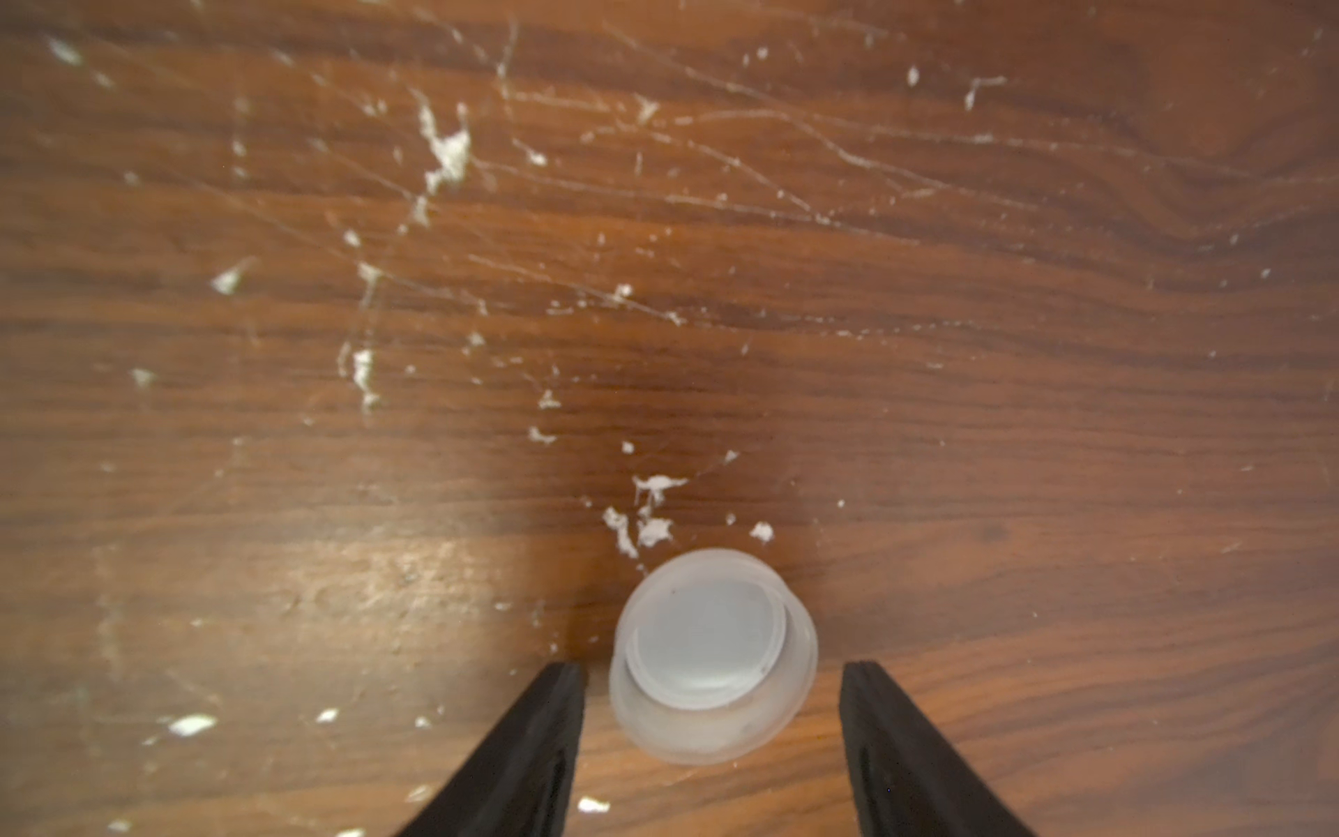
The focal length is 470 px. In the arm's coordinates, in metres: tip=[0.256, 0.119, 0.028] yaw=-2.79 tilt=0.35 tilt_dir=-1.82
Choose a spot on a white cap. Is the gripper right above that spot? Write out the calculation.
White cap: at (713, 669)
Spot straight below the gripper: (686, 656)
Offset right in the picture: about 0.007 m
Offset up in the picture: about -0.004 m
Picture right, in the arm's axes = (cos(yaw), sin(yaw)) = (cos(-2.79), sin(-2.79)) = (-0.939, -0.344)
Picture up, in the arm's axes = (-sin(yaw), cos(yaw)) = (0.344, -0.939)
Move = offset right * picture right + offset up * picture up = 0.007 * (-0.939, -0.344) + (-0.004) * (0.344, -0.939) = (-0.008, 0.001) m
New position = tip + move = (0.256, 0.119) + (-0.008, 0.001) = (0.248, 0.120) m
Distance to move = sqrt((-0.008)^2 + 0.001^2) = 0.008 m
Lined up (within 0.02 m)? 0.008 < 0.02, so yes
